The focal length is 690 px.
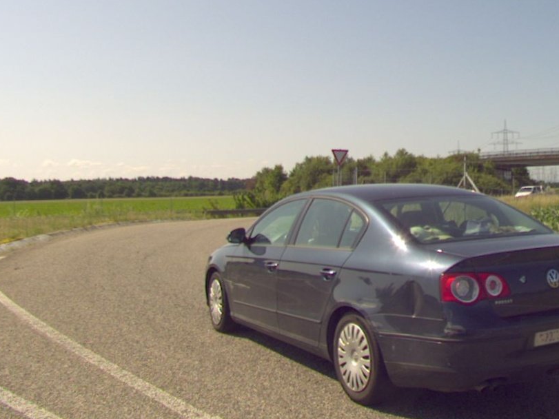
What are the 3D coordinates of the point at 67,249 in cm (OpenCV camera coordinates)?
(-506, 92, 1756)

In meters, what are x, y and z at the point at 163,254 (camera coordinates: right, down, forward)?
(-2.53, 0.96, 15.88)

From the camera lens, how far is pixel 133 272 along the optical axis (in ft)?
41.0

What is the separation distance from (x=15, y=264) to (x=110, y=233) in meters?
10.0

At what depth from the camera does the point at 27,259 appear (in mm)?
15327

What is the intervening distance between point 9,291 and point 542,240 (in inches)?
333

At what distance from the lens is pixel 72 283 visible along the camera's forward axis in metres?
11.0

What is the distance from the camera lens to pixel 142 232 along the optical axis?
79.9 ft

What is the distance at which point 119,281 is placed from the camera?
11055 mm

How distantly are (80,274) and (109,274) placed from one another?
19.6 inches

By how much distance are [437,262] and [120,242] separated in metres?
15.4

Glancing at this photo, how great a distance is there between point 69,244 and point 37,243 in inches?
31.7

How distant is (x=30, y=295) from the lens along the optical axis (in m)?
10.0

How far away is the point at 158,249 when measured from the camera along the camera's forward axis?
17073 millimetres

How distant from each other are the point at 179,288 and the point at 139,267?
3192 mm

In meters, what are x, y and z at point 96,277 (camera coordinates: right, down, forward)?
(-3.01, 1.08, 12.04)

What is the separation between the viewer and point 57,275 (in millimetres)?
12123

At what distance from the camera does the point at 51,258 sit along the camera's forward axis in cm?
1542
